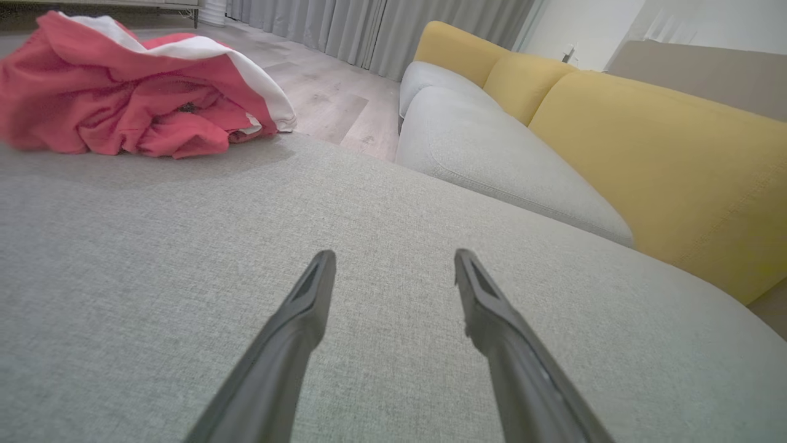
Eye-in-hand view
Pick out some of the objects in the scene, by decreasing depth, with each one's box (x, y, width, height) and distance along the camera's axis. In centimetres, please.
- gray curtain: [228, 0, 305, 81]; 323.6 cm
- red and white cloth: [0, 12, 296, 146]; 21.0 cm

